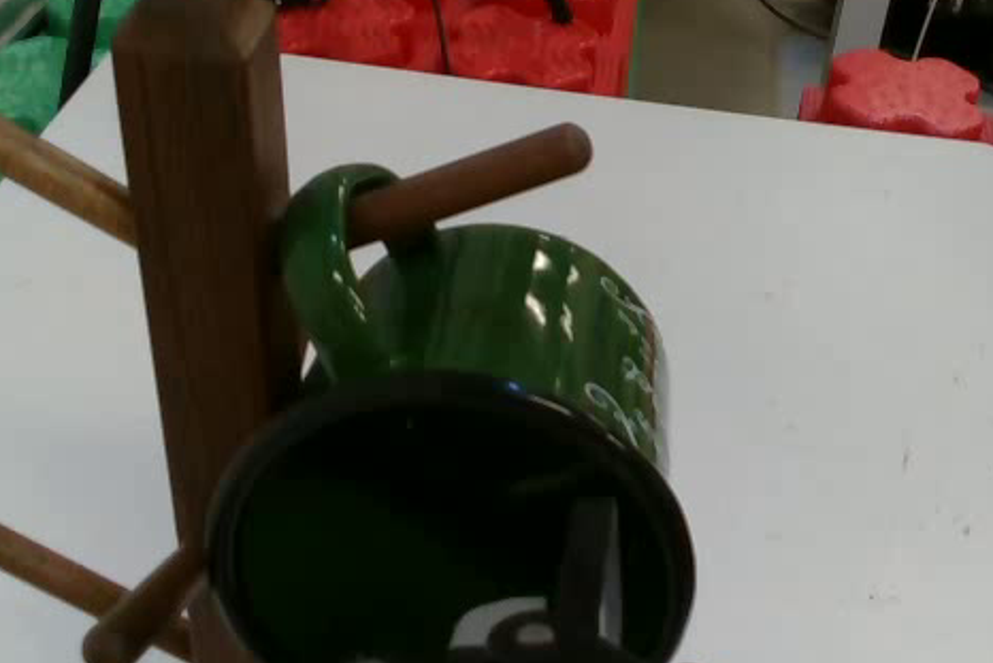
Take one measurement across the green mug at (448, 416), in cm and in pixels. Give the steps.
Real size ≈ 7.6 cm
Edge pixels: (278, 421), (663, 410)
Apparent size = √((663 - 278)² + (421 - 410)²) = 385 px
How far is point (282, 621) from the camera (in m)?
0.249
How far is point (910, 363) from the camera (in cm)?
67.6
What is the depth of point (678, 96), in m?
2.069
